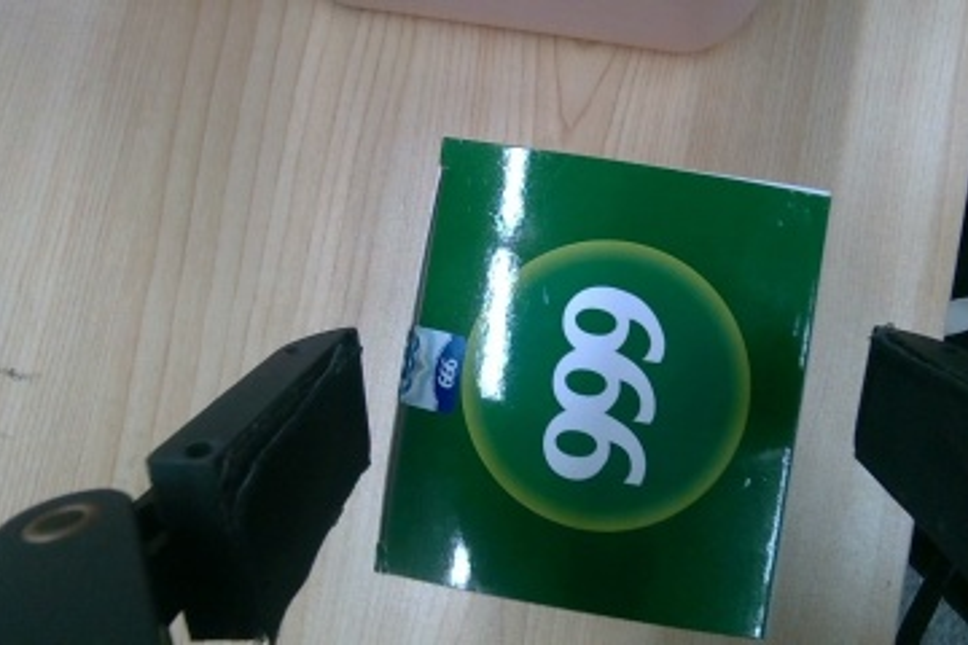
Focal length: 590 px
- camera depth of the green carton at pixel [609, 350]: 4.4 inches
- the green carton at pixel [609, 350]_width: 3.0 inches
